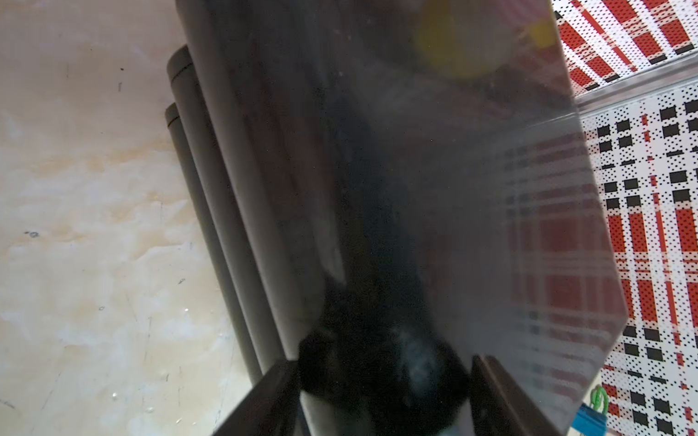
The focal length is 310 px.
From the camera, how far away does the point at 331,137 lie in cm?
8.6

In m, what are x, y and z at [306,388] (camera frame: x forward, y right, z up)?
(0.095, -0.012, -0.046)

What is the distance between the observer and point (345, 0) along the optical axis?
0.093 meters

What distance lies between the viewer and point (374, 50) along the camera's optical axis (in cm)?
9.6

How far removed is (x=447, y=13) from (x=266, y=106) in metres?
0.082

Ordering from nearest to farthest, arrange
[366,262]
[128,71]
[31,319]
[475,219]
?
1. [366,262]
2. [475,219]
3. [31,319]
4. [128,71]

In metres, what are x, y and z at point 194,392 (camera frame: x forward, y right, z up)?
(0.224, -0.101, -0.108)

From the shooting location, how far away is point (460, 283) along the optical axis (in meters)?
0.100

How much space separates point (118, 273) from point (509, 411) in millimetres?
226

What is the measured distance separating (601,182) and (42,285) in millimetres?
795

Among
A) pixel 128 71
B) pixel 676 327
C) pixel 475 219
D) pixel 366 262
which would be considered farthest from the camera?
pixel 676 327

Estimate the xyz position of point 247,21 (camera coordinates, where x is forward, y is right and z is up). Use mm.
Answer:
(89, -29, 53)

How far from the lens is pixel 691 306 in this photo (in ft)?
1.532

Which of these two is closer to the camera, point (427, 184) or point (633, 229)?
point (427, 184)

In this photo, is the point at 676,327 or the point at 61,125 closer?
the point at 61,125

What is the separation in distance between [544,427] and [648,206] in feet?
2.242

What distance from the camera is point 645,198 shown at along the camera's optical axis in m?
0.519

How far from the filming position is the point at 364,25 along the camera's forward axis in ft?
0.313

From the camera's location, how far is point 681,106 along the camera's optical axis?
469 millimetres

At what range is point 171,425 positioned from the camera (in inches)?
8.56

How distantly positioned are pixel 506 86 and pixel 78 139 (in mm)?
246

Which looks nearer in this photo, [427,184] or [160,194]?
[427,184]

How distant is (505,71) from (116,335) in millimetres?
258
